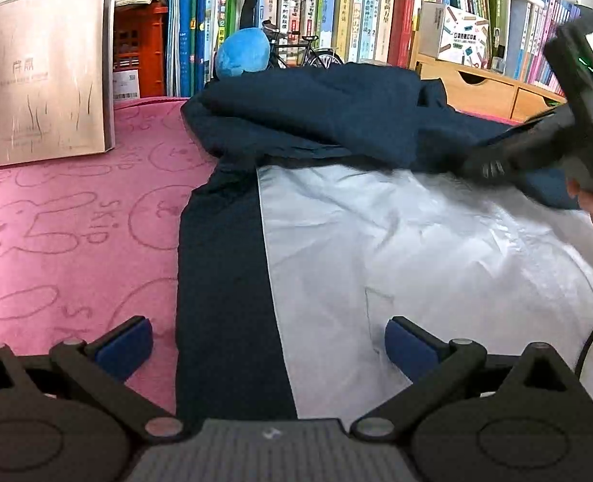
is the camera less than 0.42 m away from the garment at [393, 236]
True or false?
True.
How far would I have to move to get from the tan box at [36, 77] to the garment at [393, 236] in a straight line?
0.310 m.
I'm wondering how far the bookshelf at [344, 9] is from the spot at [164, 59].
0.269 m.
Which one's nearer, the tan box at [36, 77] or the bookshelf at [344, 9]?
The tan box.
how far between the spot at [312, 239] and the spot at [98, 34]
0.242 m.
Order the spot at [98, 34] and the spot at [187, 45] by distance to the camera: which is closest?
The spot at [98, 34].
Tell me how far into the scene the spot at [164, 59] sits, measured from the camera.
0.382 m.
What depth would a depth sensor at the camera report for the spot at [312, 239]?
0.200 m.
